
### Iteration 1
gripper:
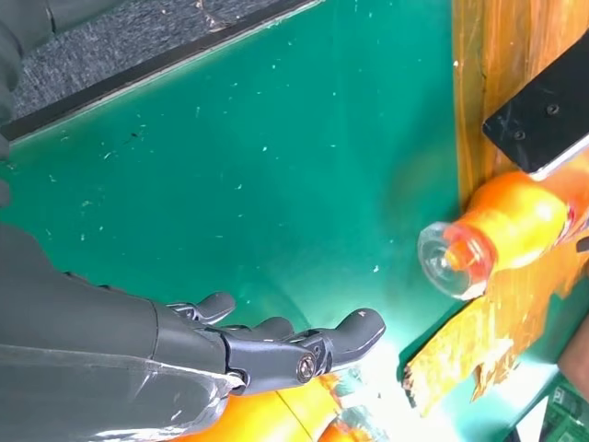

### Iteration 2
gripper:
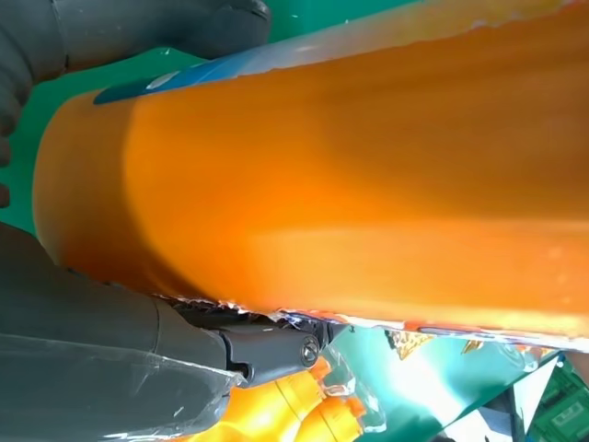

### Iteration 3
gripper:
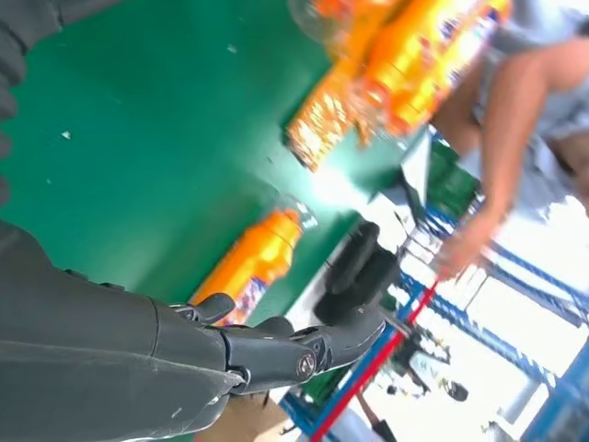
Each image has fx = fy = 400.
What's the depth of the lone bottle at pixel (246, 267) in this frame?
approximately 490 millimetres

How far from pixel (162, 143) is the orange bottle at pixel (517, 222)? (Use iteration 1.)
approximately 263 millimetres

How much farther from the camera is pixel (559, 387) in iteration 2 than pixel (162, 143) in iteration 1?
1884 millimetres

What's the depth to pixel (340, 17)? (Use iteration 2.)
approximately 212 millimetres

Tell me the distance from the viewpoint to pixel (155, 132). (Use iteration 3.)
approximately 337 millimetres

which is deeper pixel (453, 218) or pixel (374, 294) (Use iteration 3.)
pixel (453, 218)

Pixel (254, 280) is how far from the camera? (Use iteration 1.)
approximately 255 millimetres

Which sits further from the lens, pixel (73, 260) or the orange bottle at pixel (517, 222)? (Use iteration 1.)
the orange bottle at pixel (517, 222)

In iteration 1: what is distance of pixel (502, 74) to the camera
approximately 315 millimetres

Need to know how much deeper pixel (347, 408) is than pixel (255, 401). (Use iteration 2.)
approximately 93 millimetres

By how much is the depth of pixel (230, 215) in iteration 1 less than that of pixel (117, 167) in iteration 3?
97 millimetres

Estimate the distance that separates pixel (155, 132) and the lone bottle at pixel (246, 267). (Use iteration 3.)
approximately 212 millimetres

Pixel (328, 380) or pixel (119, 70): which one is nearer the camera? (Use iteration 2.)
pixel (119, 70)

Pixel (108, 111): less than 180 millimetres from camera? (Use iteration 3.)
no

